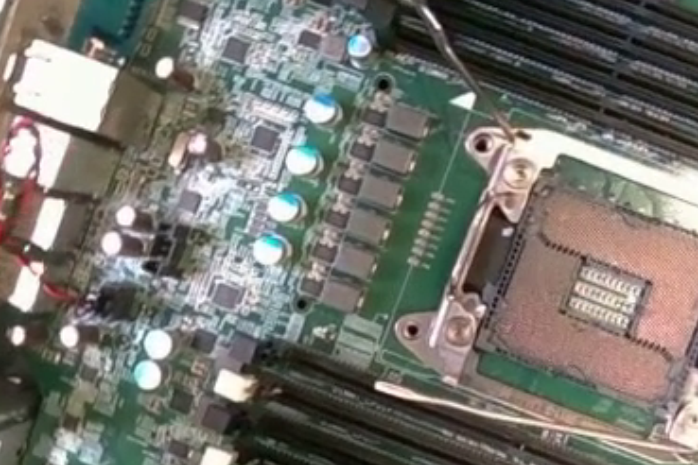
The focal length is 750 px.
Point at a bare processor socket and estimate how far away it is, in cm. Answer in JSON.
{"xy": [604, 286], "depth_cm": 20.8}
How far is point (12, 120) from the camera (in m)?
0.188
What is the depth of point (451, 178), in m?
0.210
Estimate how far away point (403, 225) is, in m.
0.211
